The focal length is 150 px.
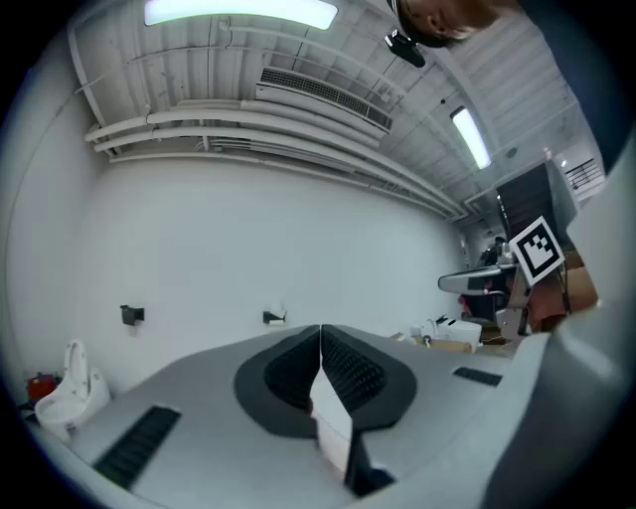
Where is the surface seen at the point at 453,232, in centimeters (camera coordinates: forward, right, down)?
(279.9, 320.9, -46.7)

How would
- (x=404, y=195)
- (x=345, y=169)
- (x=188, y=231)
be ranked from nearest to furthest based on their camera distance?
(x=188, y=231)
(x=345, y=169)
(x=404, y=195)

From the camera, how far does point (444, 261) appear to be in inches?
88.34

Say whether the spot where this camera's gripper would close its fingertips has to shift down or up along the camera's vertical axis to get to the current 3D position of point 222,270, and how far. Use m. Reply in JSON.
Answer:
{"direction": "down", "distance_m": 0.086}

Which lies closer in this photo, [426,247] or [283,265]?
[283,265]

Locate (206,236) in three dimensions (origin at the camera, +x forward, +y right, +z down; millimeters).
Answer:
(991, -853, -121)

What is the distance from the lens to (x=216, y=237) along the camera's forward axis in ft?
3.348

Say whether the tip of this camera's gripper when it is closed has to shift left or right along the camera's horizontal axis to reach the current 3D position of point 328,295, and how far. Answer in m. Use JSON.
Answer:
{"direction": "right", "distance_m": 0.085}

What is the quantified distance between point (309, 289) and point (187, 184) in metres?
1.422

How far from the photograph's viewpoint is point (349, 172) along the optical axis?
5.431 feet

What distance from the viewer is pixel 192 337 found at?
0.779 metres

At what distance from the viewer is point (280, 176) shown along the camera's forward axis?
4.500ft

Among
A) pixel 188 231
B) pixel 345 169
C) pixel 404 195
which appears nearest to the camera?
pixel 188 231

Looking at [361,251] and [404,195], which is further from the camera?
[404,195]

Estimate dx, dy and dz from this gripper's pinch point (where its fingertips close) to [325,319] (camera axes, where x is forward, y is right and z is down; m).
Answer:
(1.078, 0.058, 0.515)

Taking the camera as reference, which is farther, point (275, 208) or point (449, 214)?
point (449, 214)

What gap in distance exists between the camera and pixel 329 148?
123.7cm

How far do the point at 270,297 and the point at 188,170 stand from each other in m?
1.386

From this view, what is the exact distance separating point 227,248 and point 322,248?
794 mm

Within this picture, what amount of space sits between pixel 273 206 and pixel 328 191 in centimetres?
62.9

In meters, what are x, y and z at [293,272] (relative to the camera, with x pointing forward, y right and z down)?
(1.188, -0.193, 0.170)

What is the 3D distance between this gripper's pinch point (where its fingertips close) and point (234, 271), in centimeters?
110.4

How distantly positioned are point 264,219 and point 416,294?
200.3 centimetres

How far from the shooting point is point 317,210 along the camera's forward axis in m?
1.428

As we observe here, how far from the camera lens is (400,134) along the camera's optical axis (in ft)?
4.367

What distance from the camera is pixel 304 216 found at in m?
1.360

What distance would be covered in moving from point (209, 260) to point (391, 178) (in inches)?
79.36
